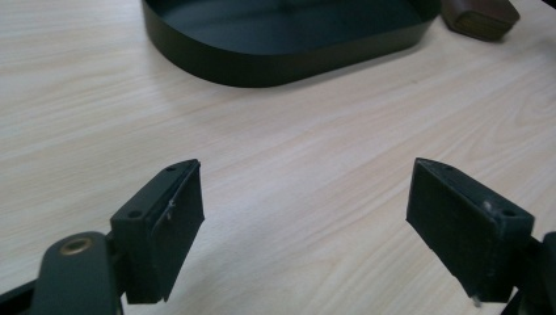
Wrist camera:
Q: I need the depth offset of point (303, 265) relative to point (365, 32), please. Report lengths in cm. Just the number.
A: -13.2
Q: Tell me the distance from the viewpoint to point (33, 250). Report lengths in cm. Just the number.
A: 12.5
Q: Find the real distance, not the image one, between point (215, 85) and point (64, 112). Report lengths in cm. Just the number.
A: 8.9
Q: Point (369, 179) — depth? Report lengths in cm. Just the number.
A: 18.3
